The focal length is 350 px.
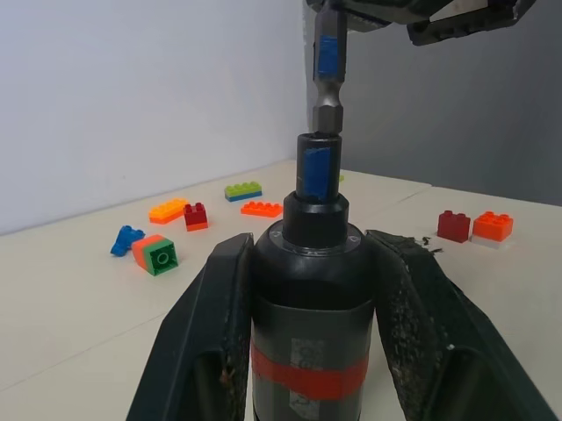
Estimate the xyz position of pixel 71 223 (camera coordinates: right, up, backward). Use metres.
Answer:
(-0.344, -0.019, -0.580)

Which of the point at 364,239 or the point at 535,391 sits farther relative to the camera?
the point at 364,239

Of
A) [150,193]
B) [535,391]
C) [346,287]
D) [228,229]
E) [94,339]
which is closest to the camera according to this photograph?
[535,391]

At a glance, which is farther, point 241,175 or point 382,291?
point 241,175

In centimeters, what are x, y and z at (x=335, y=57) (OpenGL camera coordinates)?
(1.4, 3.6, -8.1)

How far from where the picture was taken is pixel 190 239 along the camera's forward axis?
0.48m

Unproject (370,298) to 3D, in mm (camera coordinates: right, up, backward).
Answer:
(23, -21, -85)

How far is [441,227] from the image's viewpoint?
43.4 centimetres

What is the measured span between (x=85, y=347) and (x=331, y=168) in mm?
295

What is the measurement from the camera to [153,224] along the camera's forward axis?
1.786ft

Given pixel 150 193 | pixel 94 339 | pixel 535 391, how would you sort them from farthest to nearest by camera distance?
pixel 150 193, pixel 94 339, pixel 535 391

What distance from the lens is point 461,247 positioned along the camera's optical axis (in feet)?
1.33

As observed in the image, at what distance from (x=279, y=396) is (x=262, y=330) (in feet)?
0.06

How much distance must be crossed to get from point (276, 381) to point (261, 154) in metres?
0.79

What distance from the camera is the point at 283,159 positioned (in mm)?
903

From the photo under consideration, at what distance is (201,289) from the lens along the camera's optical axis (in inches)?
2.77

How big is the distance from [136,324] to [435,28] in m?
0.32

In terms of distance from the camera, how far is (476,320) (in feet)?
0.21

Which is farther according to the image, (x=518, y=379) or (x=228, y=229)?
(x=228, y=229)

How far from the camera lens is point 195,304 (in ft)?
0.22

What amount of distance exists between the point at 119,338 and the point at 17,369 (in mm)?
74

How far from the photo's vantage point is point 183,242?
0.47 m
